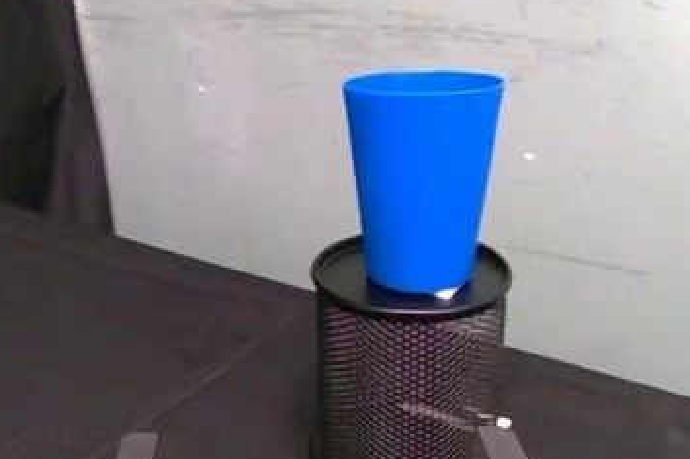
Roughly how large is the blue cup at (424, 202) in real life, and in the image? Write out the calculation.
Physical size ≈ 9.5 cm
Edge pixels: (424, 73), (424, 292)
Size in pixels = 292 - 73 = 219 px
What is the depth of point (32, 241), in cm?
66.0
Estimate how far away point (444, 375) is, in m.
0.30
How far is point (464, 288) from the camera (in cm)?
31.6
